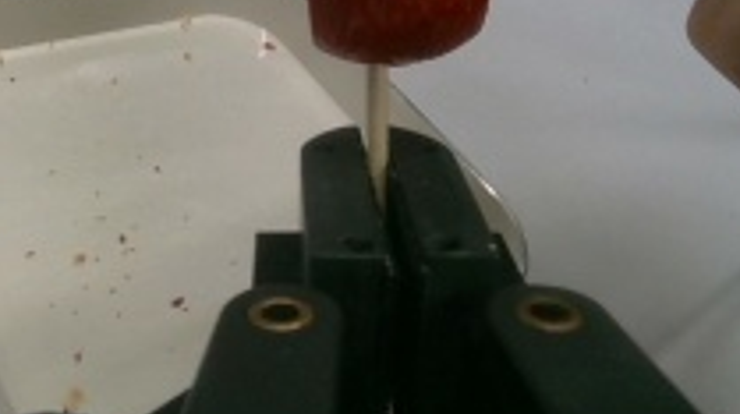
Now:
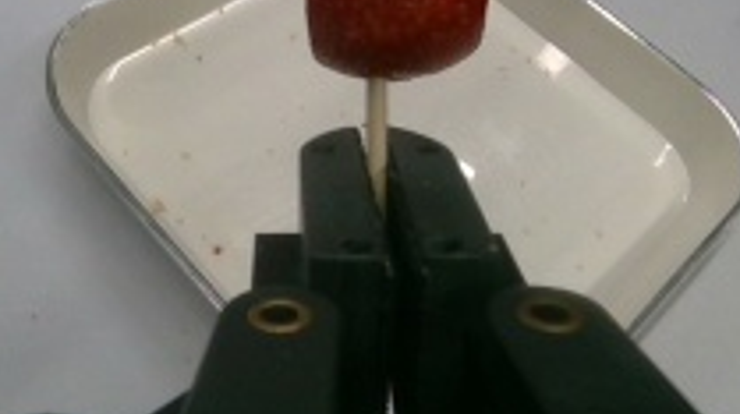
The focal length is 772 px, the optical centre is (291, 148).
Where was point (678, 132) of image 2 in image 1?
hidden
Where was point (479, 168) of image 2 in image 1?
hidden
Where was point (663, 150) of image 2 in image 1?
hidden
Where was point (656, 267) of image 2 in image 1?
hidden
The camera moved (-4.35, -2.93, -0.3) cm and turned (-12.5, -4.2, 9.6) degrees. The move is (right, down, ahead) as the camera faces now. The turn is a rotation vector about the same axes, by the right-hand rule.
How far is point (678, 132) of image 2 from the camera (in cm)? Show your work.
Same point in image 1: hidden, so can't triangulate
Depth ≈ 22.4 cm
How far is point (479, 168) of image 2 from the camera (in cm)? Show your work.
Same point in image 1: hidden, so can't triangulate
Depth ≈ 21.2 cm
